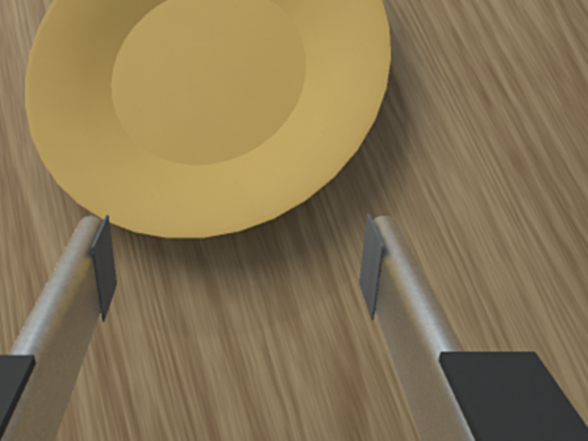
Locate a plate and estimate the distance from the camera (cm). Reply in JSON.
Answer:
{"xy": [207, 71], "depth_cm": 25.5}

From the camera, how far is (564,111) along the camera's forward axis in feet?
0.784

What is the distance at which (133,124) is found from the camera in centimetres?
25.2

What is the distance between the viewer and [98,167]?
0.781 feet

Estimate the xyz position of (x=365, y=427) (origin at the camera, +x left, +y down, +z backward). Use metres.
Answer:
(-0.027, 0.080, -0.215)

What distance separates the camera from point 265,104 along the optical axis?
0.248m

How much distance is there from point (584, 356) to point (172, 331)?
0.162 meters

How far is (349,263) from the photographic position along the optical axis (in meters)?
0.231

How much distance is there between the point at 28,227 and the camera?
0.815 ft

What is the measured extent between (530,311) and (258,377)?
0.364ft

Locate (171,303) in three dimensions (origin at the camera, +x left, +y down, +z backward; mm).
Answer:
(54, 36, -233)

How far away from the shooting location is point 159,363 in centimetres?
22.8

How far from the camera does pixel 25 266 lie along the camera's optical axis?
0.244 meters
